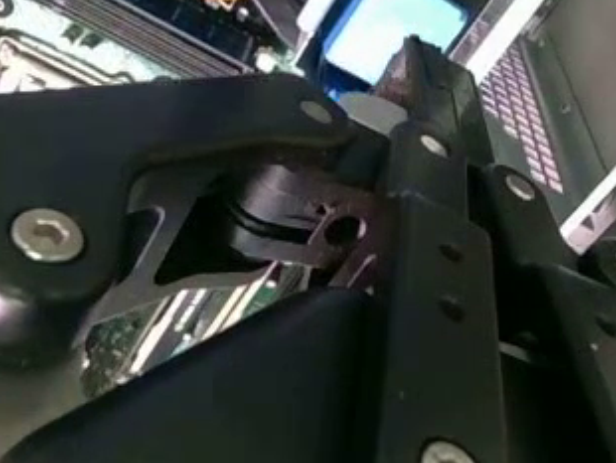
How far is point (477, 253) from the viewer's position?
95mm

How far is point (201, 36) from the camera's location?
30.1 centimetres

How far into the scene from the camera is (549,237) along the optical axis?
0.12 metres

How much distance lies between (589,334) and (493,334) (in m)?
0.01

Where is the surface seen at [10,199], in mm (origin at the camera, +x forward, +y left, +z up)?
(75, 27, 3)

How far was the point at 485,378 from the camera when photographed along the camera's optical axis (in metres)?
0.08

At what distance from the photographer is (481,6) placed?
16.9cm

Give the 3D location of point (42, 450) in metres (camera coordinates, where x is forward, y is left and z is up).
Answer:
(0.061, 0.019, -0.016)

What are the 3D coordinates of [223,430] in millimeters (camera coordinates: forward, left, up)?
(69, 7, -16)

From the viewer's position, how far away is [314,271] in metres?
0.11

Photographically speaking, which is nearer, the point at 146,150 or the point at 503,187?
the point at 146,150

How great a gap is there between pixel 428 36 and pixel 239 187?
0.08m

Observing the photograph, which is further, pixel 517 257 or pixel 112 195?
pixel 517 257

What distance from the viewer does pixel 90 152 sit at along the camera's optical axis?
0.279ft

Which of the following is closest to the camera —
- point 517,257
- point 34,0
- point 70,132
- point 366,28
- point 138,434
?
point 138,434

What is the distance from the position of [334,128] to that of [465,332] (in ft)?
0.14

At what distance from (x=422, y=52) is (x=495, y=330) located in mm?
81

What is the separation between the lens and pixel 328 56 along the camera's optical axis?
17.8cm

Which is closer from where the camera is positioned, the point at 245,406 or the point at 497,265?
the point at 245,406

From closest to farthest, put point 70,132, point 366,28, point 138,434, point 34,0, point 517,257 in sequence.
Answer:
point 138,434 → point 70,132 → point 517,257 → point 366,28 → point 34,0

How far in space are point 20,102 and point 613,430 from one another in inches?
2.77

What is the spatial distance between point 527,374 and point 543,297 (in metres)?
0.01

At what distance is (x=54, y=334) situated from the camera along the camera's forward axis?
2.83 inches
